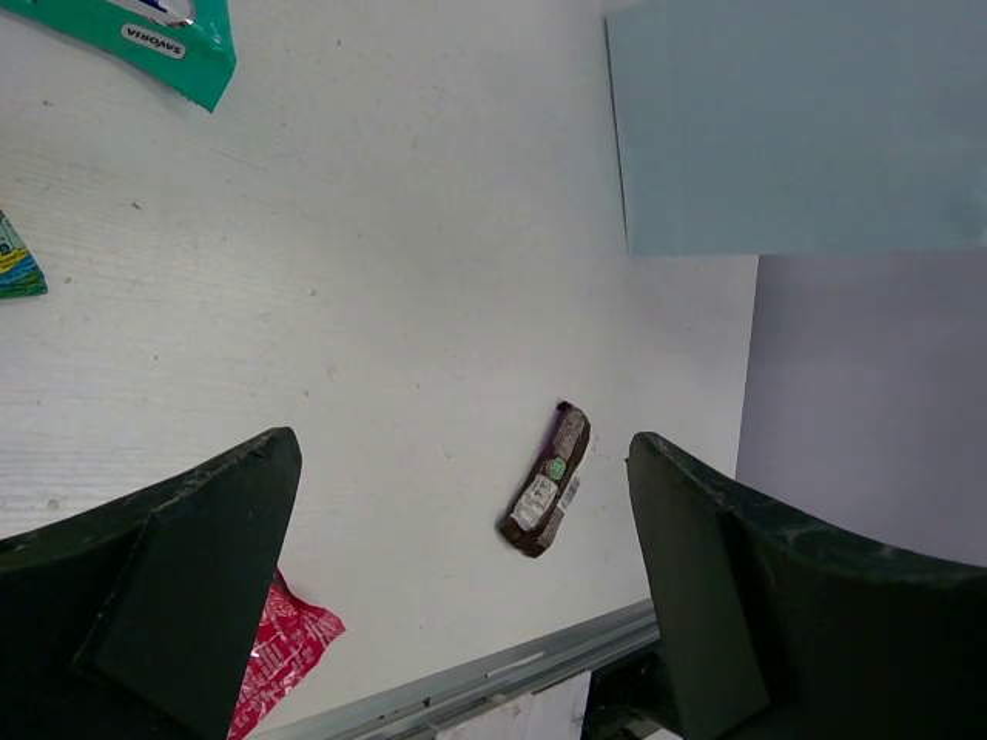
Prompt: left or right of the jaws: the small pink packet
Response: Left

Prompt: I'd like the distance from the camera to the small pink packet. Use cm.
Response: 30.9 centimeters

